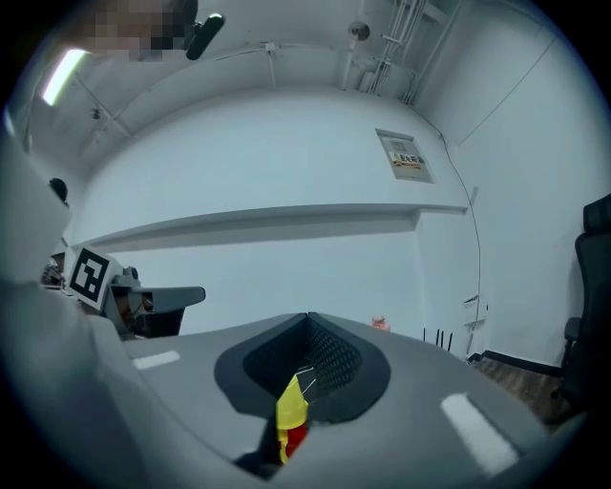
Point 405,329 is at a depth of 80.4 centimetres.
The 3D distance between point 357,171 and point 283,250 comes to 70.0 centimetres.
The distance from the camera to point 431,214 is 88.2 centimetres.
